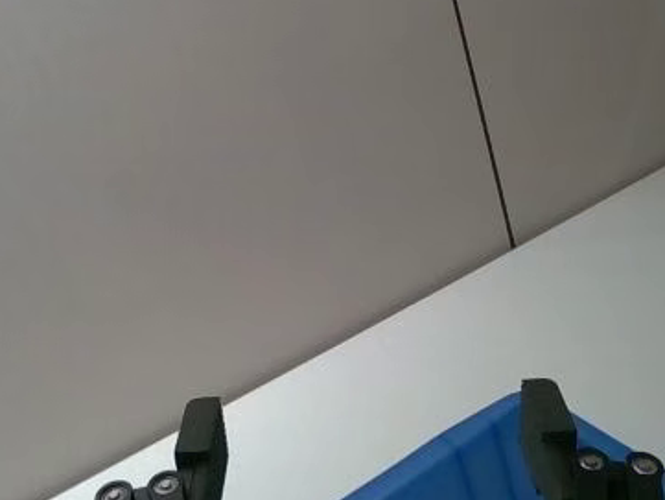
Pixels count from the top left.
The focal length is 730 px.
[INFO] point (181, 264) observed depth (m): 0.516
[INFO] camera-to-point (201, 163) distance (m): 0.504
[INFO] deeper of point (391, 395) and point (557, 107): point (557, 107)
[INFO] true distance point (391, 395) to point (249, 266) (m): 0.137
